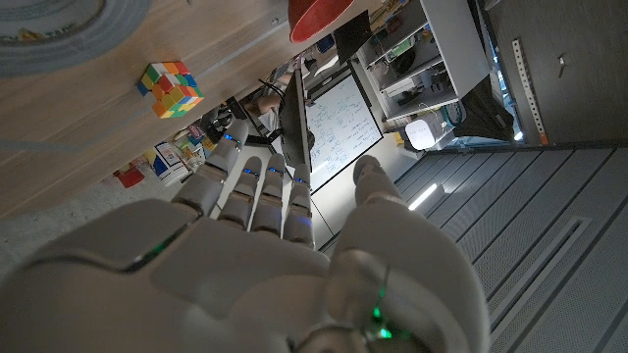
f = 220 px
- Guess how far the point at (322, 217) is from the lens. Tell me briefly.
- Roughly 2.68 m.
- What's the range from the camera to the point at (506, 201)? Tell me briefly.
- Looks like 1.72 m.
- I'm trying to figure out if the point at (325, 41) or the point at (57, 210) is closer to the camera. Which? Tell me briefly.
- The point at (57, 210) is the nearer one.
- How far back from the lens is the point at (432, 187)? Tell me briefly.
- About 2.19 m.
- Could you estimate how far the point at (347, 156) is from the camera? Tell me briefly.
- I'd estimate 2.45 m.
- what depth is the point at (422, 92) at
Tell me briefly.
- It's about 2.36 m away.
- The point at (506, 201) to the point at (325, 41), how far? Tell me briefly.
- ~1.80 m
